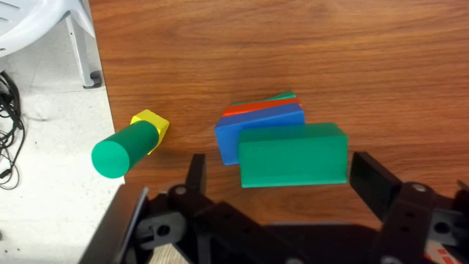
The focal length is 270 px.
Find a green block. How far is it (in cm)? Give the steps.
Position in the image: (292, 155)
Edges: (239, 157), (347, 152)
Size in the image = √((347 - 239)² + (157 - 152)²) = 108 px
True size ≈ 6.2 cm
Depth = focal length · true size / size in the image = 270 · 6.2 / 108 = 15.5 cm
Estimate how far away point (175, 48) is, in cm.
27.4
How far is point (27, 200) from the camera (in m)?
1.298
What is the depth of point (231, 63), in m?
0.272
